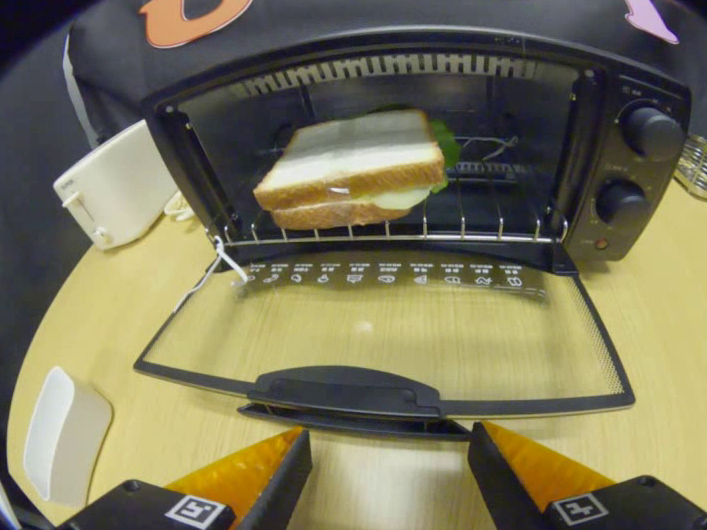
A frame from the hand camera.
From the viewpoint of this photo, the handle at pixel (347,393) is 5.2 inches away.
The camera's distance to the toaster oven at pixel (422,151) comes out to 6.6 inches.
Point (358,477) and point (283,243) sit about 7.6 inches from each other.
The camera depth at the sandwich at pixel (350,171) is 6.5 inches.
